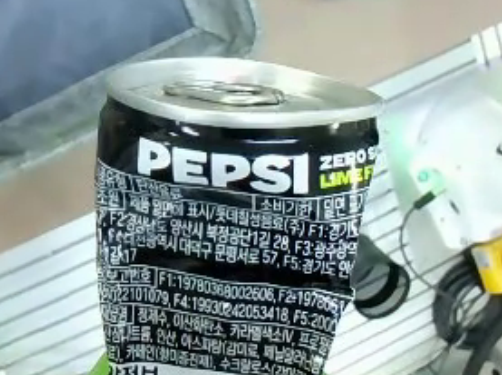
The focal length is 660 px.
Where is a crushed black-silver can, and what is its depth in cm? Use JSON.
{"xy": [234, 267], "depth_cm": 10.3}
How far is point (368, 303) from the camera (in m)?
0.804
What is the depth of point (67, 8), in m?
0.574
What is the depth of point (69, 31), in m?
0.580
